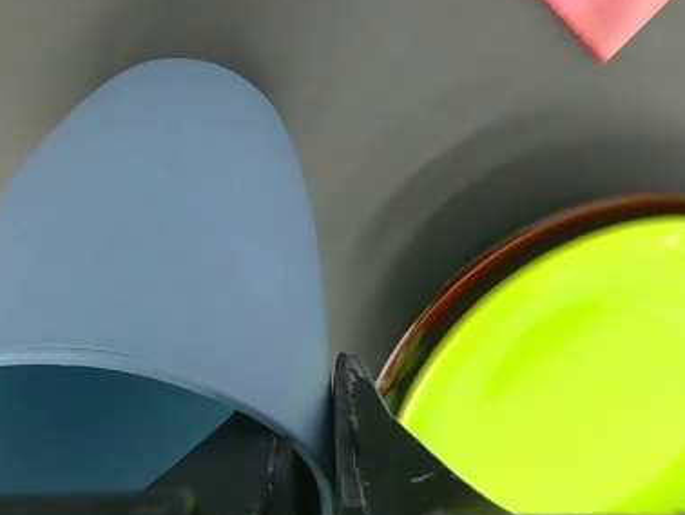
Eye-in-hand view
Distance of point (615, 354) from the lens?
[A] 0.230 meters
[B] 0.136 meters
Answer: A
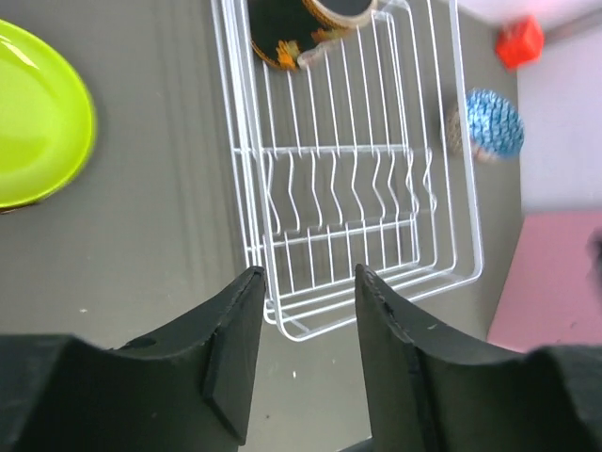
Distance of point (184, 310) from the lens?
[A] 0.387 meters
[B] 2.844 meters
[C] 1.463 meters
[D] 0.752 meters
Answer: A
